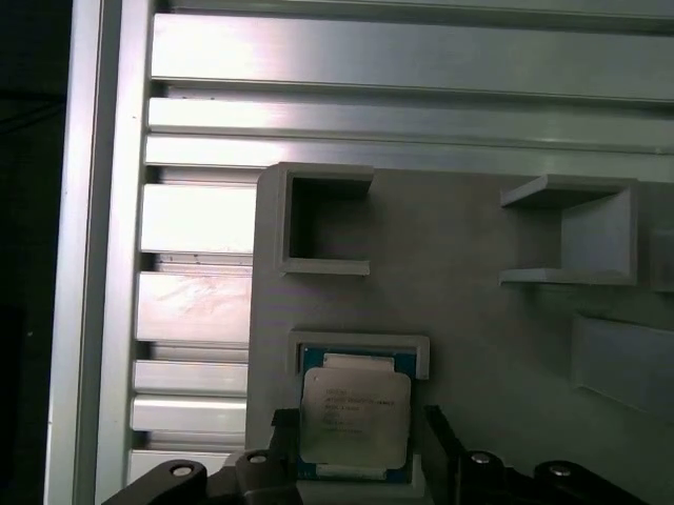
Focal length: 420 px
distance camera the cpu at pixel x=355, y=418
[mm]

About 166 mm

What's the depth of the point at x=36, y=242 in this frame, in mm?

About 1019 mm

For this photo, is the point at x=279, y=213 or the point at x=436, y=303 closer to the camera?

The point at x=279, y=213

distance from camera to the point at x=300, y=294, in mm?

About 182 mm

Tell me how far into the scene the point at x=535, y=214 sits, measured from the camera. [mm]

About 184 mm

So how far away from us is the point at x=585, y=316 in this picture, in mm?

About 182 mm

